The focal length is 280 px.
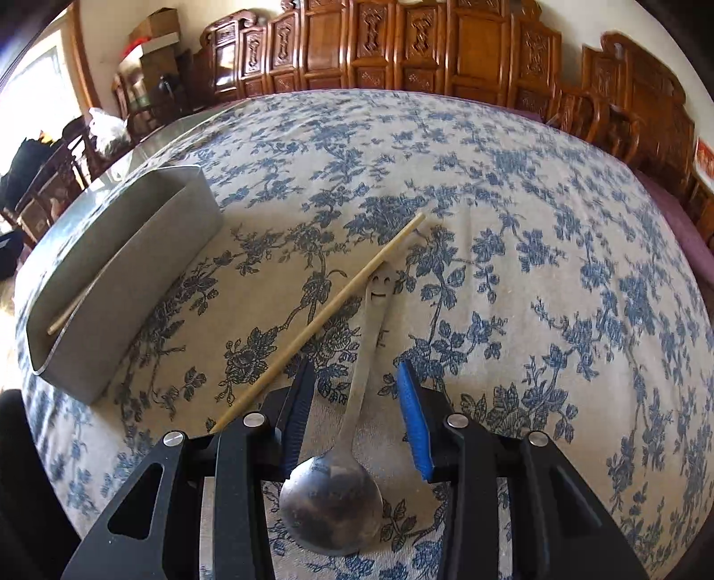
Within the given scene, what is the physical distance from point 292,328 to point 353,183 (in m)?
0.151

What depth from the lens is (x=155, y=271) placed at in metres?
0.158

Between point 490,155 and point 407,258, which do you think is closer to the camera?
point 407,258

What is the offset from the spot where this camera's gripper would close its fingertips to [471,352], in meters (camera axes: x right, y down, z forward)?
(0.059, -0.010, 0.004)

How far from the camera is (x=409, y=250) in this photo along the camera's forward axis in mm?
177

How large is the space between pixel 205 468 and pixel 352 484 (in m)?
0.055

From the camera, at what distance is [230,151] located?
326 millimetres

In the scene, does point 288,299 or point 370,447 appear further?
point 288,299

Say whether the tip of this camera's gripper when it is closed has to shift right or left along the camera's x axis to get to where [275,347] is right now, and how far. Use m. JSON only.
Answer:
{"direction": "left", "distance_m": 0.045}

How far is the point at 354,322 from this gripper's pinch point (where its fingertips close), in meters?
0.032

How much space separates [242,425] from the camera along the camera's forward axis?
0.073 metres

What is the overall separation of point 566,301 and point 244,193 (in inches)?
11.42

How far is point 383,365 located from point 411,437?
0.160ft

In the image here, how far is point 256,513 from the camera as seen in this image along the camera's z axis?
47 mm

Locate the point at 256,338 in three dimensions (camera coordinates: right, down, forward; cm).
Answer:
(-5.6, 2.1, 14.7)

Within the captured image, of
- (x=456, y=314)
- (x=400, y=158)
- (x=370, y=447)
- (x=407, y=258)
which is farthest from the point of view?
(x=400, y=158)

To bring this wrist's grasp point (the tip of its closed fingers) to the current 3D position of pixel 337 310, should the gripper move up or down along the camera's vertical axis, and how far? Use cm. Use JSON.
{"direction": "up", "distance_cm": 3.1}

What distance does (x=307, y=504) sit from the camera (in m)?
0.081

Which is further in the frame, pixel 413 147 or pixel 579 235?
pixel 413 147

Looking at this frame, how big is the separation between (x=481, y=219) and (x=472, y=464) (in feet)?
0.612

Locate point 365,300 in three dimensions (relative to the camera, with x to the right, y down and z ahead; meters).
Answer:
(0.005, -0.001, 0.157)

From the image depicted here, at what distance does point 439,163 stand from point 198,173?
0.226 meters

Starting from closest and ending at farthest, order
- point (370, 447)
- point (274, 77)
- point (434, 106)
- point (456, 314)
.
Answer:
point (370, 447), point (456, 314), point (434, 106), point (274, 77)

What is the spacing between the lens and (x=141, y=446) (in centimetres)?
10.7

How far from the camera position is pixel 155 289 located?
0.162 m

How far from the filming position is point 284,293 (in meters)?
0.164

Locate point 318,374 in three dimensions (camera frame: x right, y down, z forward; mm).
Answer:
(-18, 37, 133)
